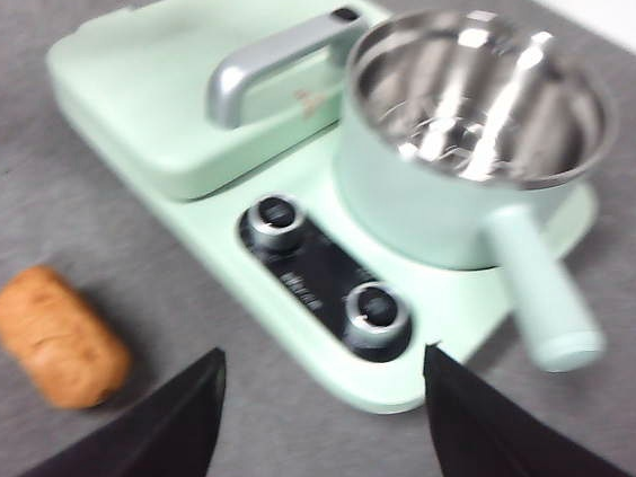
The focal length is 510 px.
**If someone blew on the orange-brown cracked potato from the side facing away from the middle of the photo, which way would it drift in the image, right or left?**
right

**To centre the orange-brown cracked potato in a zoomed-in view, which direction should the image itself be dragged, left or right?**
right

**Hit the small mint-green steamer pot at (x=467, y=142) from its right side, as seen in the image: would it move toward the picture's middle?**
yes

